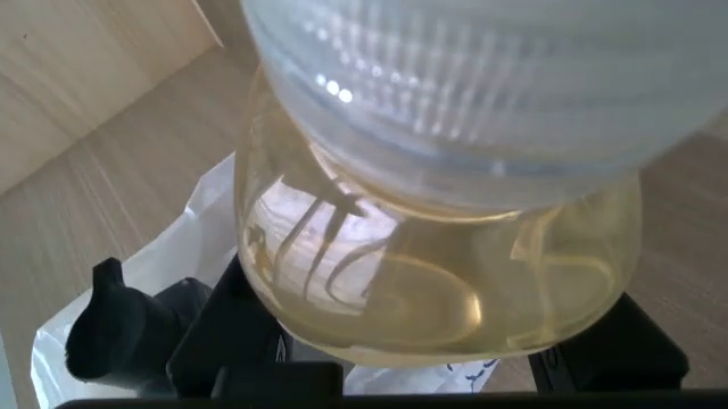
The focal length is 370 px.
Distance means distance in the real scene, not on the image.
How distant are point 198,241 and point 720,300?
331 millimetres

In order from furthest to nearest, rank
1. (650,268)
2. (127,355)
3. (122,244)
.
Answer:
(122,244)
(650,268)
(127,355)

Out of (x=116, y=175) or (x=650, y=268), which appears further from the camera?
(x=116, y=175)

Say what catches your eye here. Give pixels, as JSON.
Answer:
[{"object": "liquid", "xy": [443, 227]}]

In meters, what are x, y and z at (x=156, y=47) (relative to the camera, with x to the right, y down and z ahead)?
(-0.235, -0.179, 0.423)

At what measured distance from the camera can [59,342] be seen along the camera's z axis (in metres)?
0.180

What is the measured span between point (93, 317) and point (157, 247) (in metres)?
0.136

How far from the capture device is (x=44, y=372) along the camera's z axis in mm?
167

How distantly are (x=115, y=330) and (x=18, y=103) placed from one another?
15.16 inches

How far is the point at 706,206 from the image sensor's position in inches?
9.56

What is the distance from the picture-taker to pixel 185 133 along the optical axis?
393mm

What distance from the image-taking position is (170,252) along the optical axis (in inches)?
10.15

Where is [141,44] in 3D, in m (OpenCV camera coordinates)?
(-0.246, -0.177, 0.412)

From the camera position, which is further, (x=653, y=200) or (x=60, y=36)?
(x=60, y=36)

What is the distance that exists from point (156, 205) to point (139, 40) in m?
0.203

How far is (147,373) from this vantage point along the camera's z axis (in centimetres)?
13.6

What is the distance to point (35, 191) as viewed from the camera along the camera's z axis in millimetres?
388

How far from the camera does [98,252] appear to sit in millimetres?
320
